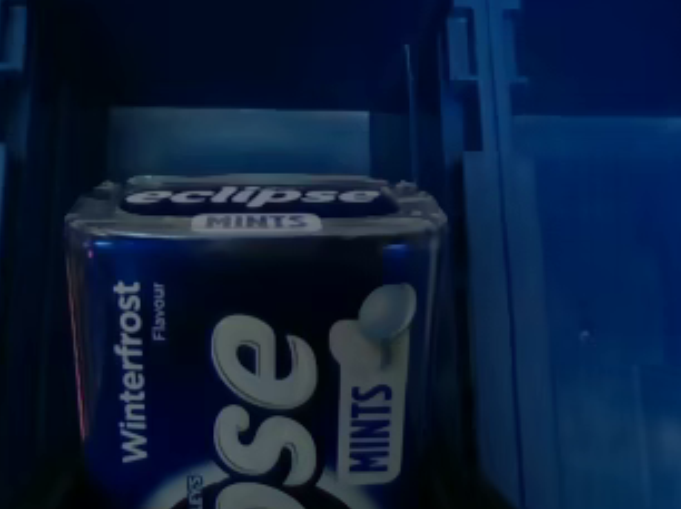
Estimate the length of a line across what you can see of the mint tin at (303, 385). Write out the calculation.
Real size ≈ 3.5 cm
Edges: (81, 385), (426, 385)
Size in the image = 426 - 81 = 345 px
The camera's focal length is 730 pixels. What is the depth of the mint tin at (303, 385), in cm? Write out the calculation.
Depth = focal length × real size / size in the image = 730 × 3.5 / 345 = 7.4 cm
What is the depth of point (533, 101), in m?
0.21
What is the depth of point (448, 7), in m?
0.15
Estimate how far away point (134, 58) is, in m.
0.19
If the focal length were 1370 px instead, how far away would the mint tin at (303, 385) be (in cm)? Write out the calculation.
Depth = focal length × real size / size in the image = 1370 × 3.5 / 345 = 13.9 cm
